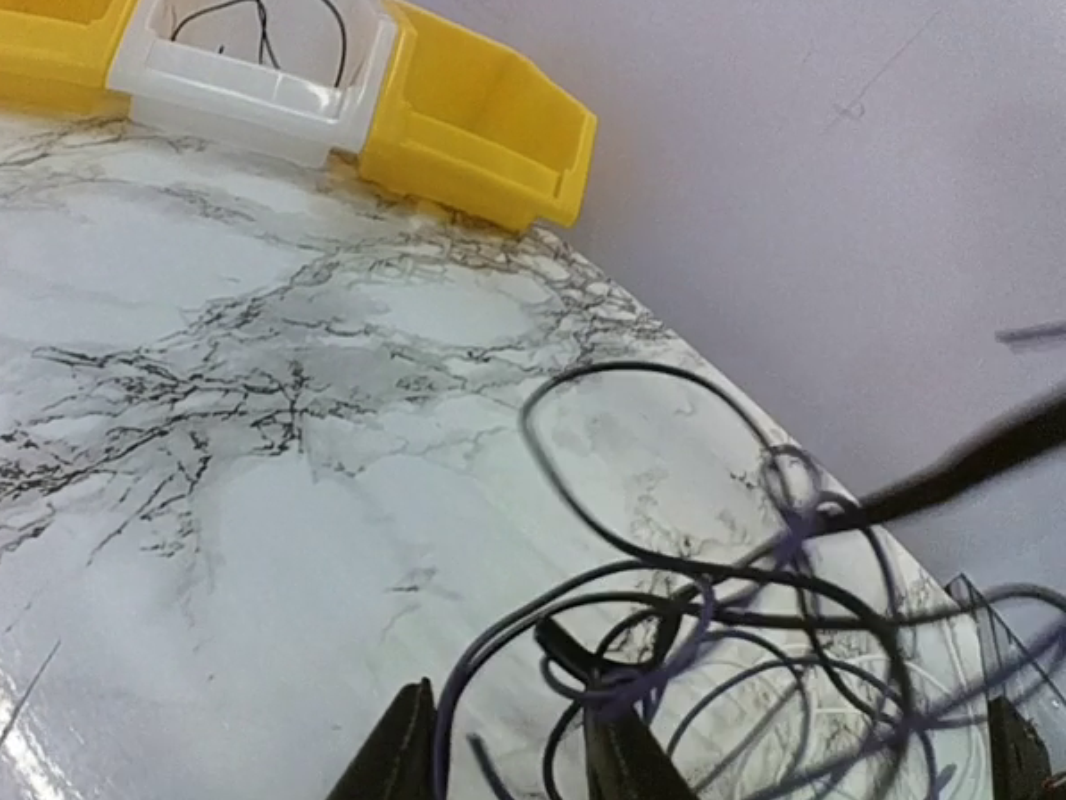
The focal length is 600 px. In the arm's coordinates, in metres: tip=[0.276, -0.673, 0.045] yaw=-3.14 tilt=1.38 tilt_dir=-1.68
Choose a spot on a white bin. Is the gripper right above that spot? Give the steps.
White bin: pixel (202, 83)
Where the gripper would land: (440, 756)
Gap right in the image ~ -0.151 m
Gap up in the image ~ 0.206 m
Image right, in the arm's axes = (cos(yaw), sin(yaw)) = (cos(-3.14), sin(-3.14)) = (-1.000, -0.002)
Image up, in the arm's axes = (-sin(yaw), cos(yaw)) = (0.002, -1.000)
Move = gap right * image right + gap up * image up = -0.151 * (-1.000, -0.002) + 0.206 * (0.002, -1.000) = (0.151, -0.206) m
Goal = tip + move = (0.276, -0.673) + (0.151, -0.206) = (0.427, -0.879) m
Distance to move = sqrt(0.151**2 + (-0.206)**2) = 0.255 m
Lined up (within 0.02 m)? 0.255 >= 0.02, so no
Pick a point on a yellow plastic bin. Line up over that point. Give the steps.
Yellow plastic bin: pixel (513, 163)
Where the gripper would land: (440, 756)
Gap right in the image ~ -0.007 m (as if seen from straight overhead; perspective puts the point's pixel right of the landing spot)
Gap up in the image ~ 0.261 m
Image right, in the arm's axes = (cos(yaw), sin(yaw)) = (cos(-3.14), sin(-3.14)) = (-1.000, -0.002)
Image up, in the arm's axes = (-sin(yaw), cos(yaw)) = (0.002, -1.000)
Move = gap right * image right + gap up * image up = -0.007 * (-1.000, -0.002) + 0.261 * (0.002, -1.000) = (0.008, -0.261) m
Goal = tip + move = (0.276, -0.673) + (0.008, -0.261) = (0.284, -0.934) m
Distance to move = sqrt(0.008**2 + (-0.261)**2) = 0.261 m
Lined up already (within 0.02 m)? 0.261 >= 0.02, so no
